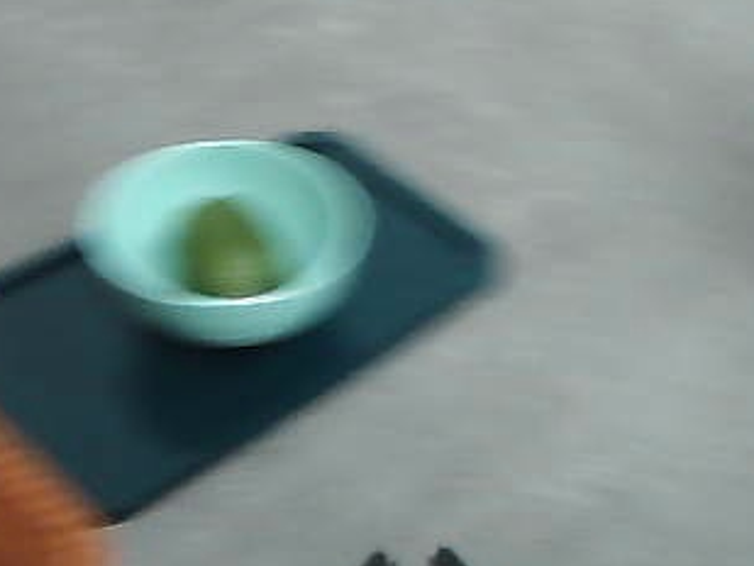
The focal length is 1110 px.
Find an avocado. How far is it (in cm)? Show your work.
Location: (230, 262)
Edges: (183, 260), (263, 240)
Size in the image = sqrt((263 - 183)**2 + (260 - 240)**2) = 82 px
True size ~ 4.0 cm
Distance = focal length * true size / size in the image = 1110 * 4.0 / 82 = 54.1 cm
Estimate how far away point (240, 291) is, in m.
0.532
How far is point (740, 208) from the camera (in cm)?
65.1
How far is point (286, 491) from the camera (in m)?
0.490
